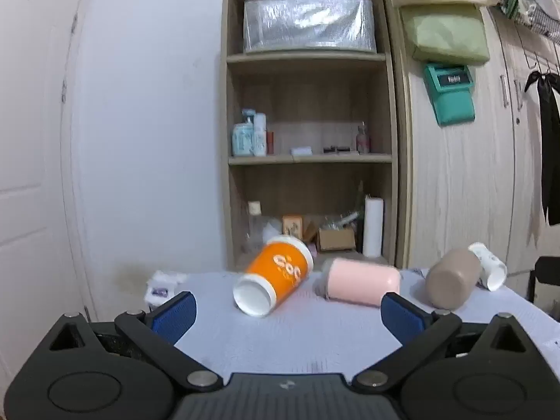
Which edge should a side-to-side scan start from, right or left, if the taupe cup at pixel (452, 279) is meant to come after the orange paper cup at pixel (285, 263)? left
Which sideways nudge to the orange paper cup at pixel (285, 263) is the risky one with the taupe cup at pixel (452, 279) nearby, left or right from the camera's view? right
